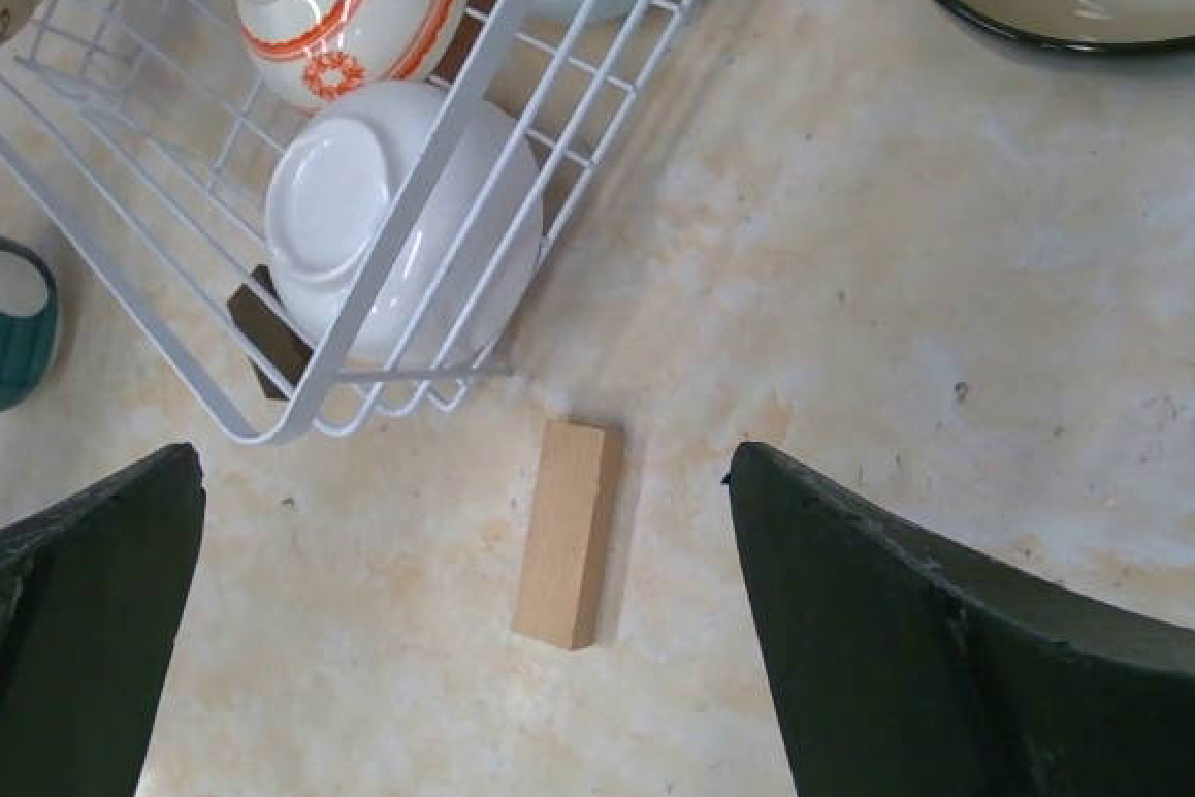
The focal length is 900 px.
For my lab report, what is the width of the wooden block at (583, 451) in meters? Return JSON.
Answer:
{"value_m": 0.027}
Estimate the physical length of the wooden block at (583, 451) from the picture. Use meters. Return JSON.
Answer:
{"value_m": 0.074}
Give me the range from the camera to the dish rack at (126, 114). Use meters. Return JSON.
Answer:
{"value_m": 0.542}
